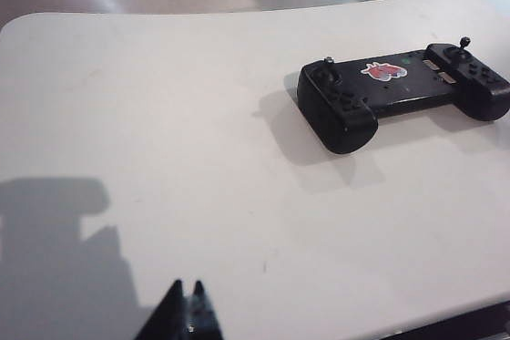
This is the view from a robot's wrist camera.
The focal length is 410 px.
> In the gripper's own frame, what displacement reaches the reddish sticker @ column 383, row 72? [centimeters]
In the end effector's own frame, reaching the reddish sticker @ column 383, row 72 takes a move of 17.9cm right, 8.5cm down and 36.6cm forward.
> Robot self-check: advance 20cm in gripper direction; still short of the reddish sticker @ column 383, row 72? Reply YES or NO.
YES.
